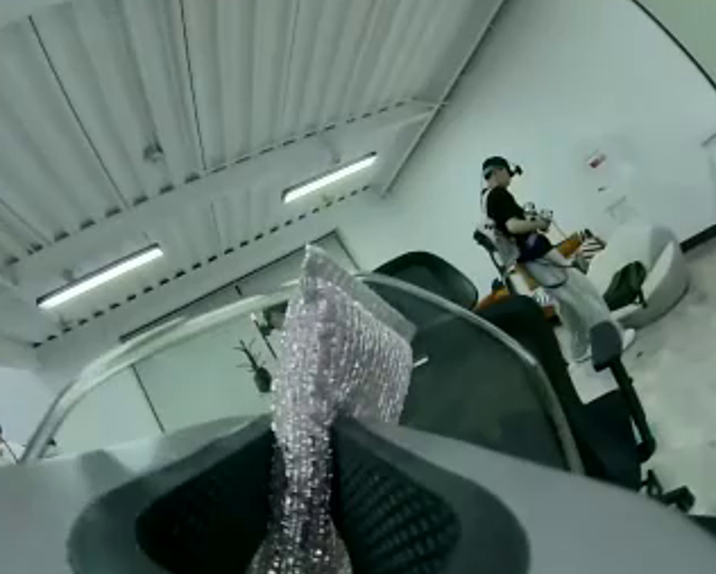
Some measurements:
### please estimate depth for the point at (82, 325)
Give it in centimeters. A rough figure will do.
approximately 377 centimeters

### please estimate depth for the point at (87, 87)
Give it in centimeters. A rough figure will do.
approximately 134 centimeters

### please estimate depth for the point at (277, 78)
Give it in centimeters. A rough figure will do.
approximately 225 centimeters

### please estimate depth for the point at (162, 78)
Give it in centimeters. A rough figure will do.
approximately 162 centimeters

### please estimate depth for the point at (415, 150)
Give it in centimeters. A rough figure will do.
approximately 449 centimeters

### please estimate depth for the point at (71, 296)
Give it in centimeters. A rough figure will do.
approximately 240 centimeters

